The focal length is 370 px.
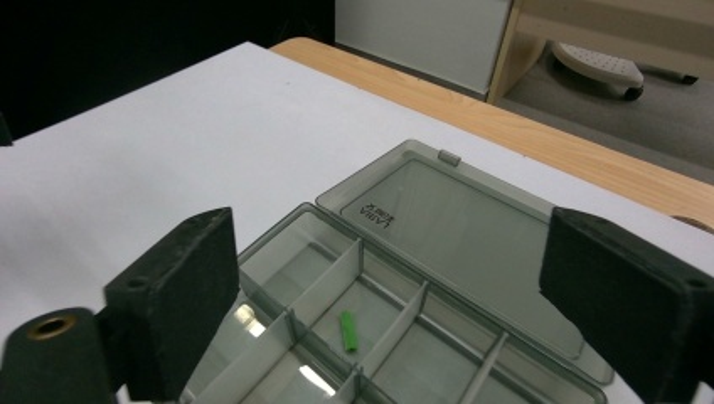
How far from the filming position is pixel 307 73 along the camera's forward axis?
45.5cm

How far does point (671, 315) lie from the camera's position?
0.059m

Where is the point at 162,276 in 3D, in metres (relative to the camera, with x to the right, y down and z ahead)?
(-0.033, 0.013, 0.061)

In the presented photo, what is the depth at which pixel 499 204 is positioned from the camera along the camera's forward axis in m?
0.297

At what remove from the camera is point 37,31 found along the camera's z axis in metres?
0.736

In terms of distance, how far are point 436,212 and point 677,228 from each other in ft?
0.612

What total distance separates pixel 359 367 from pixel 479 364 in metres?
0.082

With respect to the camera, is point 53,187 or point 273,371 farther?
point 53,187

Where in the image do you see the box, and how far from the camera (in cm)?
[278,233], 23.8 cm

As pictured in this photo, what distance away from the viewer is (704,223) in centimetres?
30.7

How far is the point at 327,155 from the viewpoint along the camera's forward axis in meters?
0.347

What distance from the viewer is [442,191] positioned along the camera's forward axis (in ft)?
1.008

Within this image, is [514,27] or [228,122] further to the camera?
[514,27]

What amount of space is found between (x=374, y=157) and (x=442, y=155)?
0.062 m

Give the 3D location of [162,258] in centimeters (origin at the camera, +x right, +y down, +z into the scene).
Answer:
(-3.6, 1.0, 6.7)

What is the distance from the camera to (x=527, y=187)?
0.314 meters

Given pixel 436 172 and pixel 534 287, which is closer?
pixel 534 287

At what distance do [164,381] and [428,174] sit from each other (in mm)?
280
